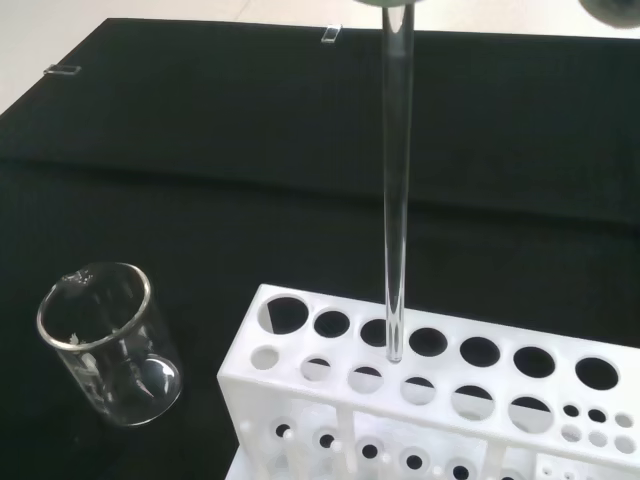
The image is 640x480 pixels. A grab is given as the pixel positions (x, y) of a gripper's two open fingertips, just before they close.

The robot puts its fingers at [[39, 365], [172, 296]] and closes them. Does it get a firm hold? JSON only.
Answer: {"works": true}

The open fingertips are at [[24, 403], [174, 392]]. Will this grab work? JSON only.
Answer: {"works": false, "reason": "slips"}

